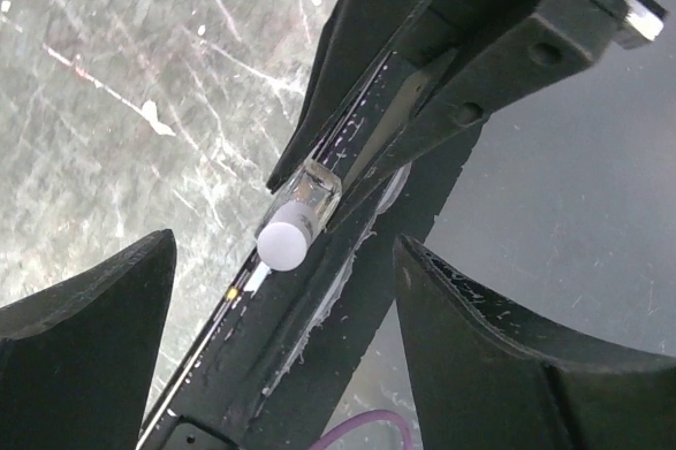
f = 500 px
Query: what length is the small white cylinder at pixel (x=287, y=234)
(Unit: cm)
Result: Looks like 2.3 cm.
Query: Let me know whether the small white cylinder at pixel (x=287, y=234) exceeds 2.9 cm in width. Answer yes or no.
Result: No
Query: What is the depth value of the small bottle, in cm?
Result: I'd say 16.8 cm.
